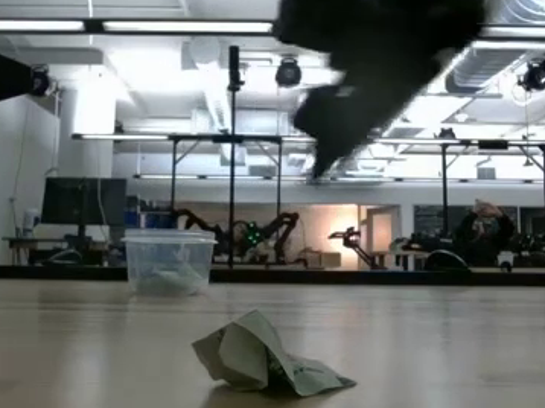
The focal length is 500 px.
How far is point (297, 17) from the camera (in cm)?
35.4
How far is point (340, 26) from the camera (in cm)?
35.8
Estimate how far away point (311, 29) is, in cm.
36.4
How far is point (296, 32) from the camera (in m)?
0.369
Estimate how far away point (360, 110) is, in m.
0.304
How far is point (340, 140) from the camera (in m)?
0.302
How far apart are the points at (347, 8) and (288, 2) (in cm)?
4.2
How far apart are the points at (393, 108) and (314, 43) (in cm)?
10.3
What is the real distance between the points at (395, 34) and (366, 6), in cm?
5.8
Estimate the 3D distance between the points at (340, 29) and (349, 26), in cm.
0.7
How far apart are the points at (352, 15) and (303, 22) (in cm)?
3.4
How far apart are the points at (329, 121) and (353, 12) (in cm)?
7.8
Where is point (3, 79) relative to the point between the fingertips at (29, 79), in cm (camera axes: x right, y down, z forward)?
-1.0, 0.7, -2.5
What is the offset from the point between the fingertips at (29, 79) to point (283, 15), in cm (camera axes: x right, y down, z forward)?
21.9, -2.3, -8.5
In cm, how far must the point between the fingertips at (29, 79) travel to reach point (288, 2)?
24.2
